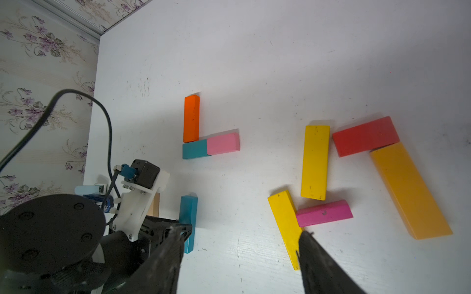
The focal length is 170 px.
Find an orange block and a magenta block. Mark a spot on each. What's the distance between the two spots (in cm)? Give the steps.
Orange block: pixel (192, 100), depth ≈ 32.9 cm
Magenta block: pixel (332, 211), depth ≈ 18.9 cm
Difference across the image ≈ 25.2 cm
Depth difference = 32.9 - 18.9 = 14.0 cm
Total distance = √(difference across the image² + depth difference²) = √(25.2² + 14.0²) = 28.8 cm
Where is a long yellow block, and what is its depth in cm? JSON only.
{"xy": [424, 219], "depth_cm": 16.5}
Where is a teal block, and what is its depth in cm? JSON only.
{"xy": [189, 201], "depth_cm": 29.9}
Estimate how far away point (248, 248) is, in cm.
25.4
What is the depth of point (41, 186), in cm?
50.0
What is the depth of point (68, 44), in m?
0.575
